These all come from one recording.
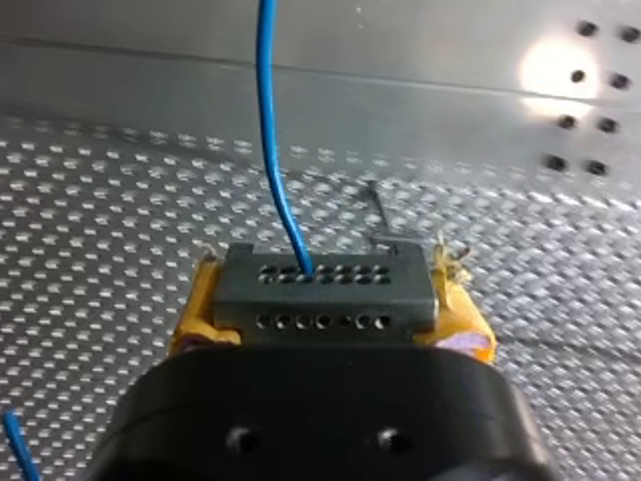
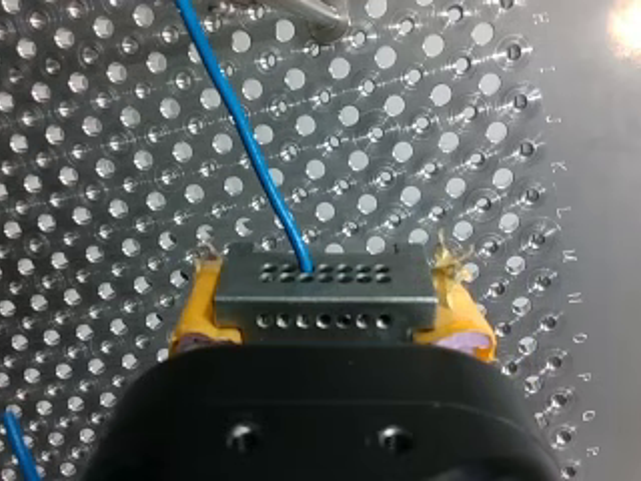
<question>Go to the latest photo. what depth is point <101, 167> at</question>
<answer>Around 29.2 cm.</answer>
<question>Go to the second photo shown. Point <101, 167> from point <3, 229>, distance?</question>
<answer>That's roughly 6.6 cm.</answer>
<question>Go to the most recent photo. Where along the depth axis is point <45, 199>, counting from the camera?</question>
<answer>30.1 cm from the camera.</answer>
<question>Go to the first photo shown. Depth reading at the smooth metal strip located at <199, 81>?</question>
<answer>About 41.5 cm from the camera.</answer>
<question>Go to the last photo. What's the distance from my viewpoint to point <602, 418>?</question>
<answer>About 28.5 cm.</answer>
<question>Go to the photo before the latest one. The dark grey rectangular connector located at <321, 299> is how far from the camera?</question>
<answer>Roughly 11.5 cm from the viewpoint.</answer>
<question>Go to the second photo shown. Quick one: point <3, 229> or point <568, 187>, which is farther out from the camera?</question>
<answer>The more distant is point <3, 229>.</answer>
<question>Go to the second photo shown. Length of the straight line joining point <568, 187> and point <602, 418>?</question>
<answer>Best guess: 11.4 cm.</answer>
